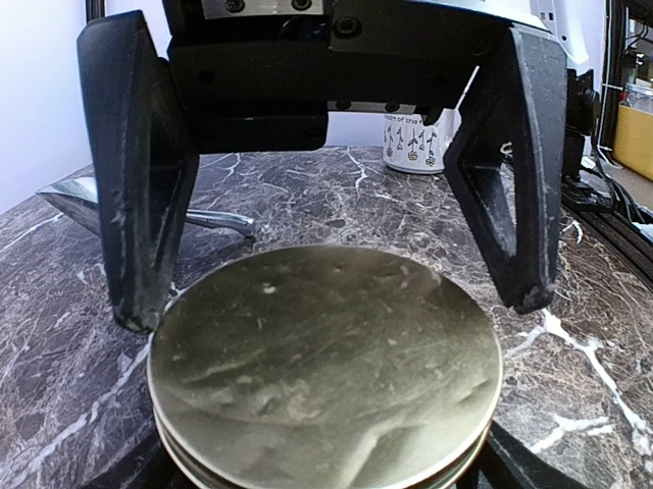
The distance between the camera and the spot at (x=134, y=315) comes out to 6.6 cm.
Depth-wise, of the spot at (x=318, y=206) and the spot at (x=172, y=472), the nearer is the spot at (x=172, y=472).
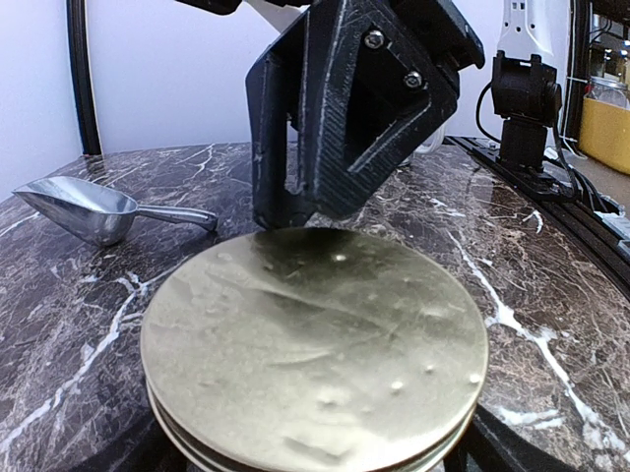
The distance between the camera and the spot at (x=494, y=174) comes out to 38.3 cm.
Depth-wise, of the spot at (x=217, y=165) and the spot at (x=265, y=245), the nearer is the spot at (x=265, y=245).
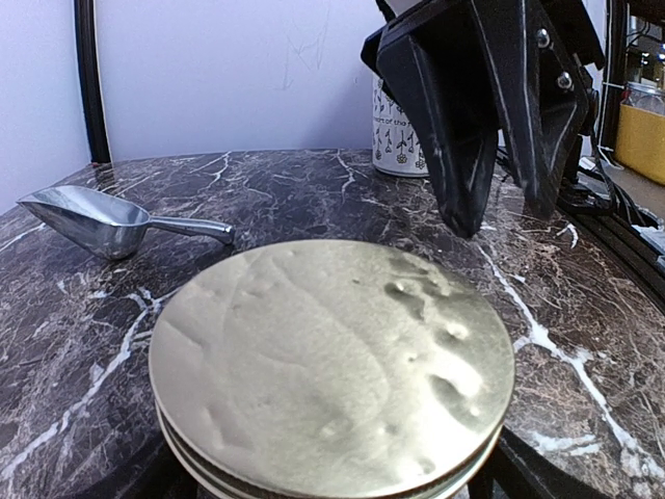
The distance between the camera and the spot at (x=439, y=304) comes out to 8.4 cm.
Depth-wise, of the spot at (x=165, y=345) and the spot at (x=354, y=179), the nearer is the spot at (x=165, y=345).
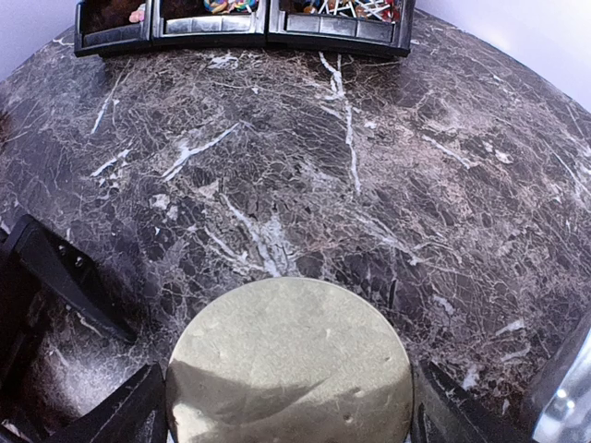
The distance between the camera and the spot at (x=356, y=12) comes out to 27.0 cm.
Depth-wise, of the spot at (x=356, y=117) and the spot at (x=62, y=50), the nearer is the spot at (x=356, y=117).
